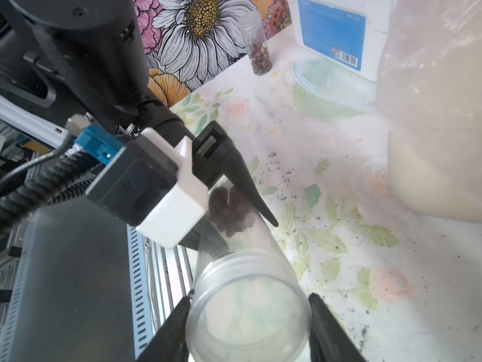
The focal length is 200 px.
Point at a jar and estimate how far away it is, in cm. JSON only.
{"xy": [259, 47], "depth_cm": 50.0}
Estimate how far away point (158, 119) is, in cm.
17.4
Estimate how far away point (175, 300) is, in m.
0.37
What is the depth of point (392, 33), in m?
0.15
